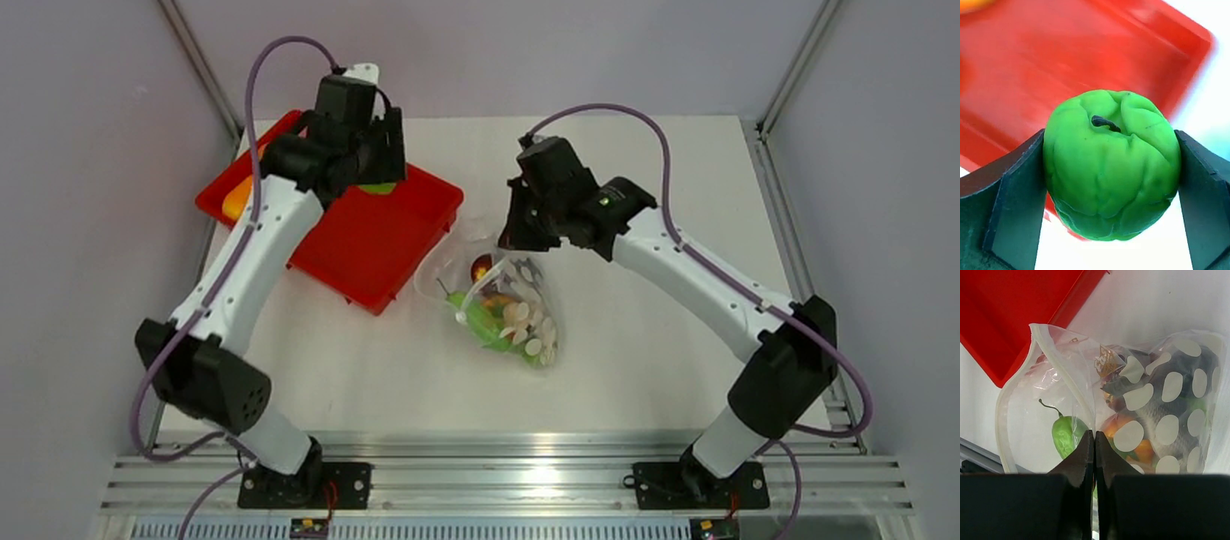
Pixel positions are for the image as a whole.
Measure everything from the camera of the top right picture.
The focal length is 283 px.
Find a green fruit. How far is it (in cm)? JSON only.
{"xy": [1110, 167], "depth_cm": 10.7}
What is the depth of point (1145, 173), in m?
0.11
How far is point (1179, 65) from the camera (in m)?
0.41
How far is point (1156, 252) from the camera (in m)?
0.08
